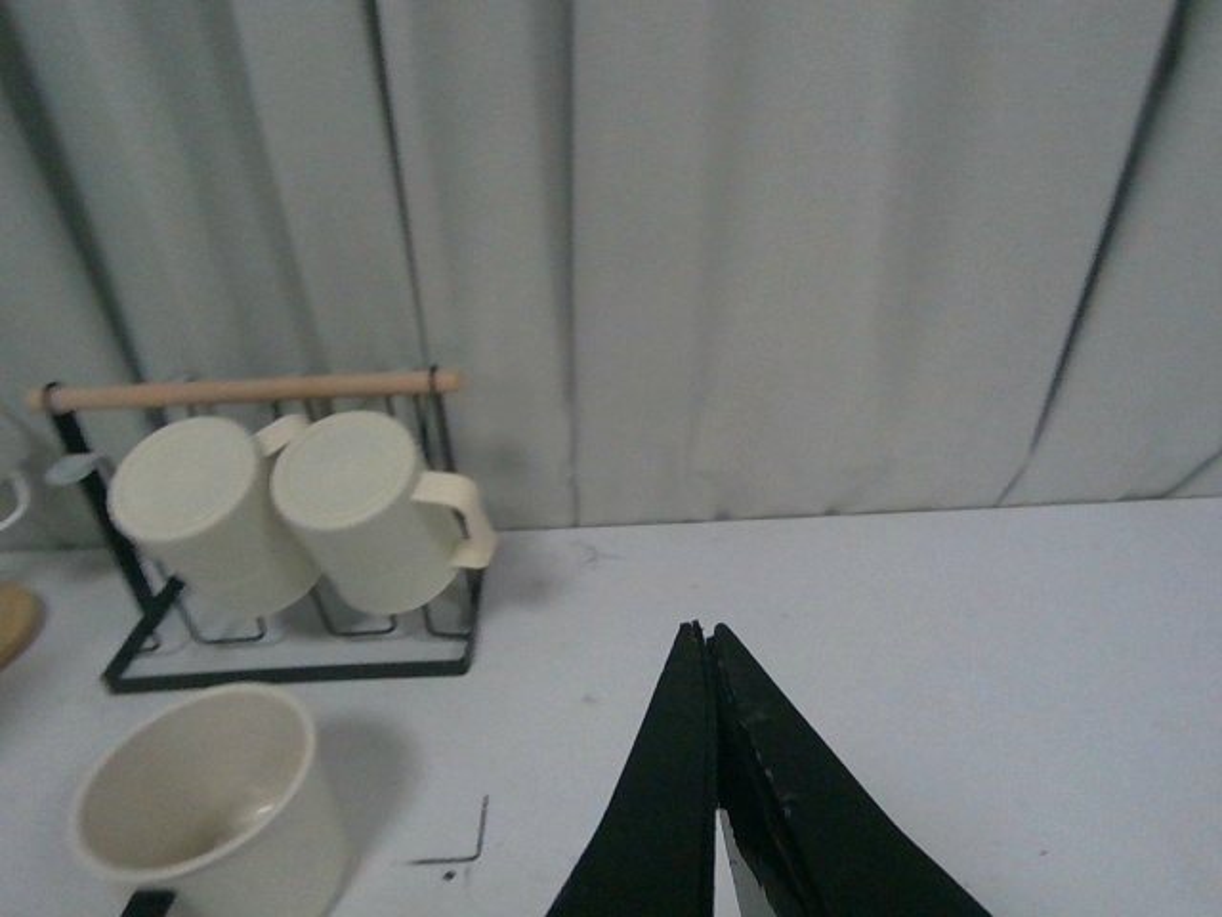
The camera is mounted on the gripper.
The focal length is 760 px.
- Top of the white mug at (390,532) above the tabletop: 17 centimetres
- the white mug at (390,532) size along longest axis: 12 centimetres
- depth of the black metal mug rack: 50 centimetres
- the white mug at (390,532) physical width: 7 centimetres
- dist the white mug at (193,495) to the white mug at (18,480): 19 centimetres
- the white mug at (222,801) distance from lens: 37 centimetres
